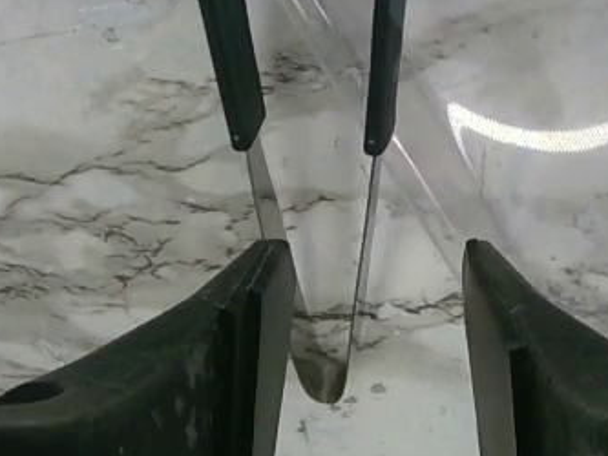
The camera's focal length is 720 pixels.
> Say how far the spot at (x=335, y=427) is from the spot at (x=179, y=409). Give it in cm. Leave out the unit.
22.1
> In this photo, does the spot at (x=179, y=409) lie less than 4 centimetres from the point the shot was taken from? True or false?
false
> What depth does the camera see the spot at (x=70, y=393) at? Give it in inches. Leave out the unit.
3.0
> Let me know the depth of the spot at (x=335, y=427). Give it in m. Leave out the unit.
0.295
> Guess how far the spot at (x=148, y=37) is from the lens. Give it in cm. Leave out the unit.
21.4
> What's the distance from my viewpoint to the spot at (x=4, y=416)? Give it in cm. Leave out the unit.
6.3
